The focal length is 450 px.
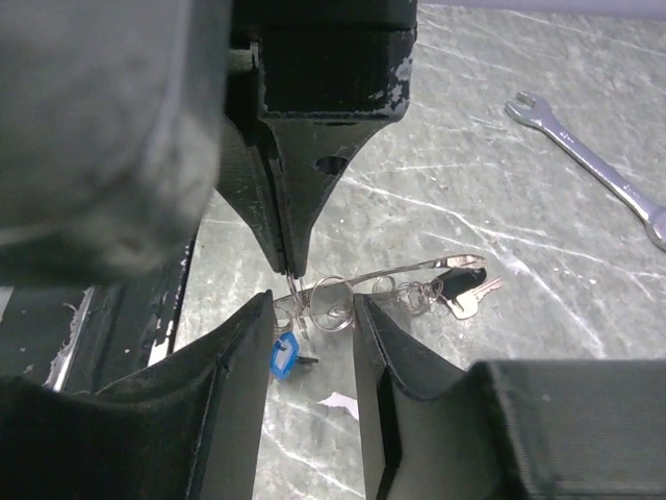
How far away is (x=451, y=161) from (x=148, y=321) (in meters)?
0.297

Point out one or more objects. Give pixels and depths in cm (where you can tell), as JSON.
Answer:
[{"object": "keyring", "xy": [384, 284]}, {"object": "blue tag", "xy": [284, 354], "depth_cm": 29.6}, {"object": "black-tagged key", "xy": [458, 283], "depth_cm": 35.4}]

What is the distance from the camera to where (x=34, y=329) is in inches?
12.07

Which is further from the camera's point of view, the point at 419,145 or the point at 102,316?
the point at 419,145

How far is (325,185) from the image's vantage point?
11.5cm

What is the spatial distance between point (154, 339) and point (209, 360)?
249 mm

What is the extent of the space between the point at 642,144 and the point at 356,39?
1.674ft

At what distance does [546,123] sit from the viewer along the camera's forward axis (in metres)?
0.458

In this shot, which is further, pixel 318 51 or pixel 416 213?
pixel 416 213

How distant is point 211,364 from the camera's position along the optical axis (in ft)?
0.287

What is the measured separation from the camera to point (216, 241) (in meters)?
0.362

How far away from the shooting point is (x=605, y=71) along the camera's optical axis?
524mm

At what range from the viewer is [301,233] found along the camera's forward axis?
0.144m

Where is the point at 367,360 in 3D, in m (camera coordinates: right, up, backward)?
(0.007, -0.023, -0.094)

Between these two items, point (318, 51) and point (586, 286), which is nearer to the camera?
point (318, 51)

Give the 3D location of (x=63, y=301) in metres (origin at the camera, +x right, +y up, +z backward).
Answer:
(-0.192, -0.037, -0.319)

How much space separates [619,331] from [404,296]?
0.166 m

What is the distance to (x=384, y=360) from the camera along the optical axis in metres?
0.087
